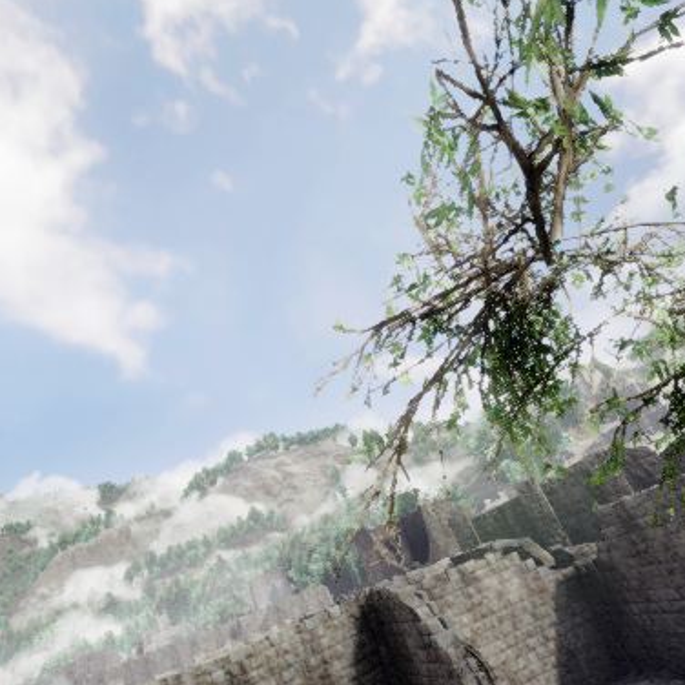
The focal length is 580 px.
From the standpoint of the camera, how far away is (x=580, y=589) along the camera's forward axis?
25.9 metres

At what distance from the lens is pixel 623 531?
23.8 m

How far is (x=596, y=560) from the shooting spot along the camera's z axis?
83.1 feet

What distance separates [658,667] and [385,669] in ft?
34.6

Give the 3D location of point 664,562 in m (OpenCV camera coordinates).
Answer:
(11.36, 7.91, 22.57)

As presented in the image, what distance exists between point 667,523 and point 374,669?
459 inches

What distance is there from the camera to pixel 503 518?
1446 inches

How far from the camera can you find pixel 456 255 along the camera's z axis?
9.38ft

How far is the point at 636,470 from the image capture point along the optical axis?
108ft

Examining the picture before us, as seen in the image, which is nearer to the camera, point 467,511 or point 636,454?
point 636,454

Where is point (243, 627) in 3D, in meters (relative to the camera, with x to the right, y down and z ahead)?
(-11.54, 32.00, 64.73)

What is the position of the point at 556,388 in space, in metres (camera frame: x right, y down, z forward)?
(1.03, 0.23, 3.04)

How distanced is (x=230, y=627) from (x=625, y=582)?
60.5 m

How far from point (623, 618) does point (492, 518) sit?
12560 millimetres

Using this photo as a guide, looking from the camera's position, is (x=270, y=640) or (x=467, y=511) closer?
(x=270, y=640)

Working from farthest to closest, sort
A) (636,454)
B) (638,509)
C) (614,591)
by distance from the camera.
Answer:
1. (636,454)
2. (614,591)
3. (638,509)

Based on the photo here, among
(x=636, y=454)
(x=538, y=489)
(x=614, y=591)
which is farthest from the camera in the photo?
(x=538, y=489)

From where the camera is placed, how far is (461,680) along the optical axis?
694 inches

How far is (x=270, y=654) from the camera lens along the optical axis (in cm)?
2071

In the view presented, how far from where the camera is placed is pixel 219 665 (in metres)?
20.0

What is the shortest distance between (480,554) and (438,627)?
14113mm

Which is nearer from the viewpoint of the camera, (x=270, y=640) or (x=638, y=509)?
(x=270, y=640)

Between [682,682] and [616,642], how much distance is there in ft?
10.4
